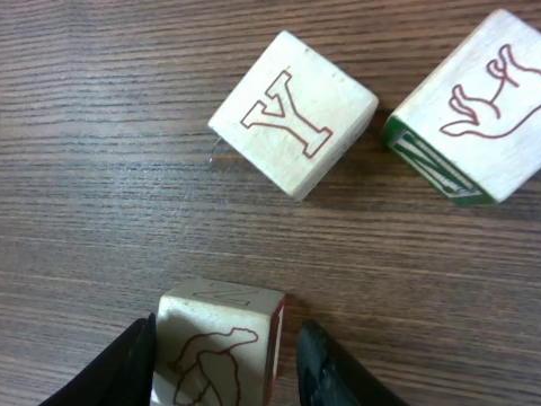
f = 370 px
| offset from gripper axis to the red drawing located at (531, 90) | 2.5 inches right and 2.4 inches up |
| fingertips to the red drawing located at (531, 90) along approach axis | 0.2 inches |
| alignment offset from the gripper axis to the horse cube located at (219, 316) | 0.1 inches left and 0.3 inches up |
